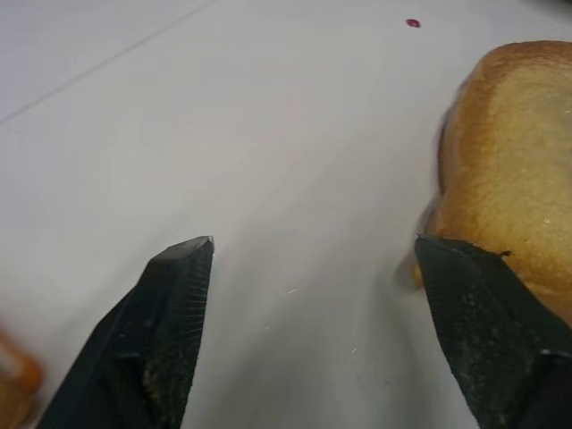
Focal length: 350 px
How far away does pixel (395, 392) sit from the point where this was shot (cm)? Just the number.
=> 10.4
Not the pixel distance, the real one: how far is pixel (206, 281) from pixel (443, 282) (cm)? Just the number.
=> 6.1
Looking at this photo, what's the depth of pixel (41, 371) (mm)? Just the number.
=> 114
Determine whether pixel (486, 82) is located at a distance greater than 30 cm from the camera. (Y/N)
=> N.
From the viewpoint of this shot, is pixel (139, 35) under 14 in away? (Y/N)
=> Y.
